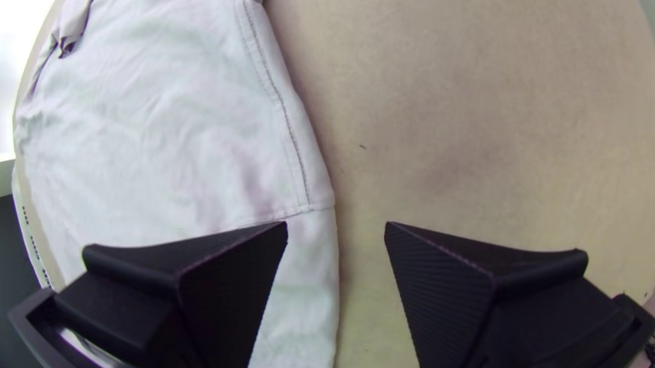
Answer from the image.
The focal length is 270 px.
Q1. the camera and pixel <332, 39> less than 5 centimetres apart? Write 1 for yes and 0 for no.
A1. 0

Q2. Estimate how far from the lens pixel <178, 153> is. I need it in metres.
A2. 0.157 metres

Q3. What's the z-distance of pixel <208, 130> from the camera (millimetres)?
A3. 149 millimetres

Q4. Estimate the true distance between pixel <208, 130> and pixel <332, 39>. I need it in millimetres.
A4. 91 millimetres

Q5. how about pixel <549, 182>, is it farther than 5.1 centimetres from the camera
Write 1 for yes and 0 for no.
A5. 1

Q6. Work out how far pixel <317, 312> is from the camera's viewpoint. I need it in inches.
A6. 6.4 inches

